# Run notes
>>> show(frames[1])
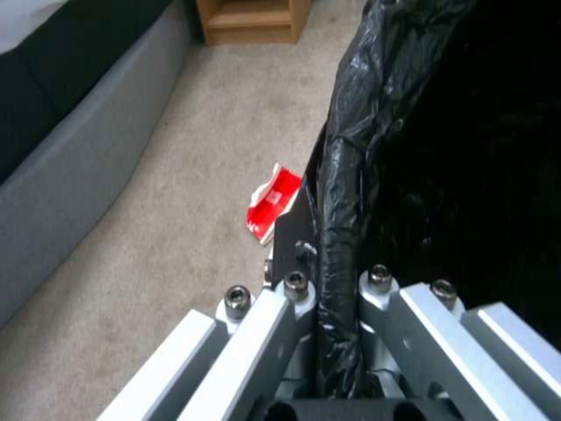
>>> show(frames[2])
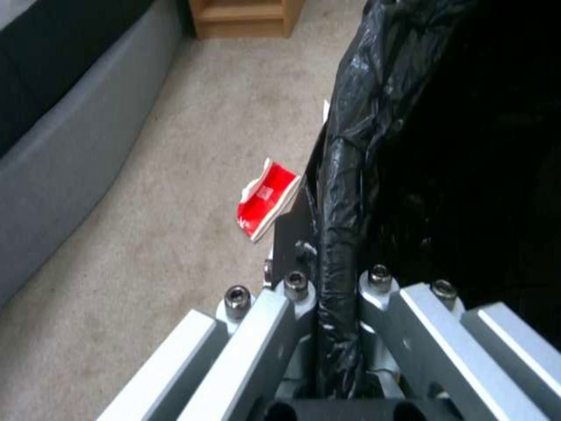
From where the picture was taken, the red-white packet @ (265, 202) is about 62.0 centimetres away.
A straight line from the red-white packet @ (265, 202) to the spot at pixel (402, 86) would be 51.2 centimetres long.
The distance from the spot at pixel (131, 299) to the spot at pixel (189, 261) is 12.2 centimetres.
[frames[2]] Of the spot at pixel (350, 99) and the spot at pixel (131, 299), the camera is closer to the spot at pixel (350, 99).
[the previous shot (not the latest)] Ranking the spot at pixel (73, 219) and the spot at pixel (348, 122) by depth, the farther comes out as the spot at pixel (73, 219).
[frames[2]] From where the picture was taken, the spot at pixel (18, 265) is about 58.3 centimetres away.
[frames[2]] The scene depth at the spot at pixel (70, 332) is 53.1 centimetres.
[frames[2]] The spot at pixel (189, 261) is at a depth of 58.5 centimetres.
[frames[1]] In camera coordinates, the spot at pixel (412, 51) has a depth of 11.4 centimetres.
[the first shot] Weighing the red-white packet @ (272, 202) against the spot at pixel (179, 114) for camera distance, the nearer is the red-white packet @ (272, 202).
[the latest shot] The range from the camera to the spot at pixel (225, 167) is 73.0 centimetres.
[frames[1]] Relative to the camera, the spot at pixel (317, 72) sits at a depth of 97.1 centimetres.
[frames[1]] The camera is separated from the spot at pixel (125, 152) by 75.9 centimetres.
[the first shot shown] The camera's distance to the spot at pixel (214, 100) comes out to 96.0 centimetres.
